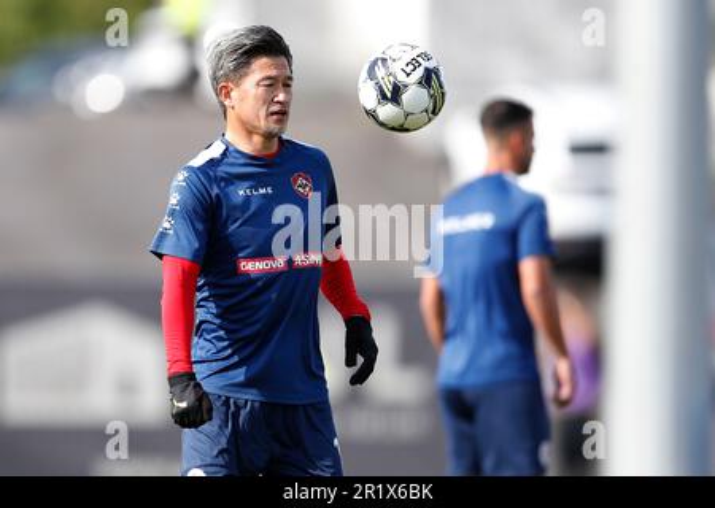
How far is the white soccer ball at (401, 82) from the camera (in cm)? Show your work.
Opposite edges: (401, 42), (401, 132)
True span ≈ 24.1 cm
Span in pixels = 132 − 42 = 90 px
Focal length ≈ 3770 px
Distance = focal length × true span / span in pixels = 3770 × 24.1 / 90 = 1009.5 cm
